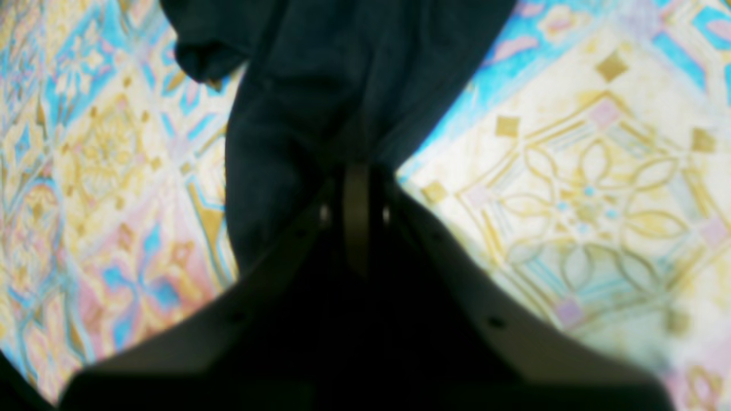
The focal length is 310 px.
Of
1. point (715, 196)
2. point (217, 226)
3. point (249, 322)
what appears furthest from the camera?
point (217, 226)

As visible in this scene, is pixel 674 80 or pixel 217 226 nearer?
pixel 674 80

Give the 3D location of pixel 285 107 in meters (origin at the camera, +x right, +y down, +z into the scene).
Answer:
(-0.033, -0.040, 0.128)

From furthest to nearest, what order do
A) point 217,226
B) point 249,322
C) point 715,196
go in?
point 217,226 → point 715,196 → point 249,322

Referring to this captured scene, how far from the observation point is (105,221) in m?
0.177

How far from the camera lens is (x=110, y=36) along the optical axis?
20.9 centimetres

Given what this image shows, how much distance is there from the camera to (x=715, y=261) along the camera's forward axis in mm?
83

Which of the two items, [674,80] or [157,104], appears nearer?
[674,80]

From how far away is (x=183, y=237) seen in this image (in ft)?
0.502

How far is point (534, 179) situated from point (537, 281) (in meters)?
0.032

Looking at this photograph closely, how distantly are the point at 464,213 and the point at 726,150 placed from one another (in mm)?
73

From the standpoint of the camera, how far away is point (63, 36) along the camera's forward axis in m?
0.234

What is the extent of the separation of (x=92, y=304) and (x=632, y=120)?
0.254m

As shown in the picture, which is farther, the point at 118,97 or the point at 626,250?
the point at 118,97

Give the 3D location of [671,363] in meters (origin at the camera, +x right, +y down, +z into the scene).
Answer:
(0.083, 0.043, 0.083)

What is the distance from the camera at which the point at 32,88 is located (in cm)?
23.8

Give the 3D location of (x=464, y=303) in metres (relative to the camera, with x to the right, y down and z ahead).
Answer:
(0.019, 0.019, 0.062)

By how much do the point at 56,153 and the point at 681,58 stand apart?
324 mm

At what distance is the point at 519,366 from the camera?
4.8 cm

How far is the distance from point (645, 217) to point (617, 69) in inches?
1.86

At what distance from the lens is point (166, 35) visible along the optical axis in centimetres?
18.6

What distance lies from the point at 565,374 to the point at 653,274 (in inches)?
2.60

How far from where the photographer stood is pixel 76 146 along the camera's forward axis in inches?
7.91
